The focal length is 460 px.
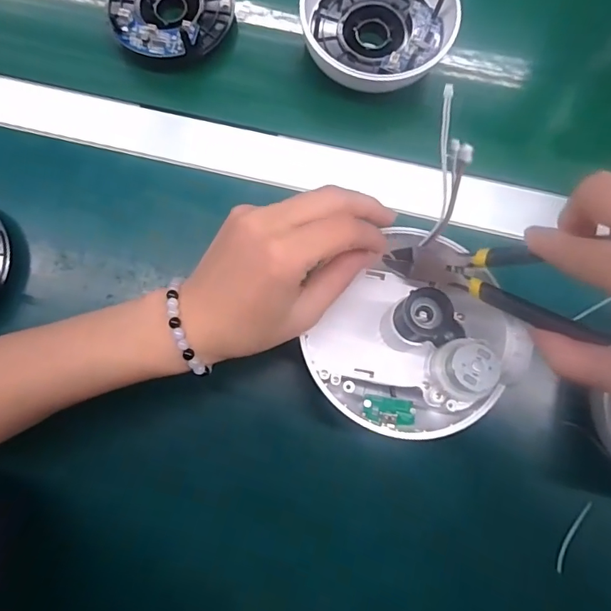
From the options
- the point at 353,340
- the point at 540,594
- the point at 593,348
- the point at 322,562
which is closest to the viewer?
the point at 593,348

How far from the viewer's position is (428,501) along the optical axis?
0.36 m

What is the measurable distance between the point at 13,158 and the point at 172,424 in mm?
249

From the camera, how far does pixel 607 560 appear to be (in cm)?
33.4

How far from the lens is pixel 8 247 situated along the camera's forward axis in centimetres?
32.2

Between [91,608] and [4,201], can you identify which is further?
[4,201]

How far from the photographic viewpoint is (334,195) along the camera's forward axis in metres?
0.22

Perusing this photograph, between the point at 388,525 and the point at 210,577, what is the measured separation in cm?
13.7

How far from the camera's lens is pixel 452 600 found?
34.3 cm

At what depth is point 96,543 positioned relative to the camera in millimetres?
297

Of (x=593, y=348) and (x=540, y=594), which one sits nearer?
(x=593, y=348)

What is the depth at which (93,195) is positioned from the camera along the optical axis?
0.35 meters

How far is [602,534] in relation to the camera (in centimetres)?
33.3

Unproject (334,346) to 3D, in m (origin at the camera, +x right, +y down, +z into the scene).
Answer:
(0.014, 0.022, 0.268)

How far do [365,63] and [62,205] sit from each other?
26.6 cm

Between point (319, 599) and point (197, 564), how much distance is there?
9.4cm

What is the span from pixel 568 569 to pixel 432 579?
88 millimetres

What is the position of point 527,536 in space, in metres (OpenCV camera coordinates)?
(0.149, 0.155, 0.340)

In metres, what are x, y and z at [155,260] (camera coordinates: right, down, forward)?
(-0.118, -0.037, 0.346)

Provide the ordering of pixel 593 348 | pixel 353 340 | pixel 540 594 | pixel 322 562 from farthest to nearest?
pixel 322 562
pixel 540 594
pixel 353 340
pixel 593 348

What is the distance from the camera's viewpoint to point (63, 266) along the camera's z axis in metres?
0.34

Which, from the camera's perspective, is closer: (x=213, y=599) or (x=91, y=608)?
(x=91, y=608)
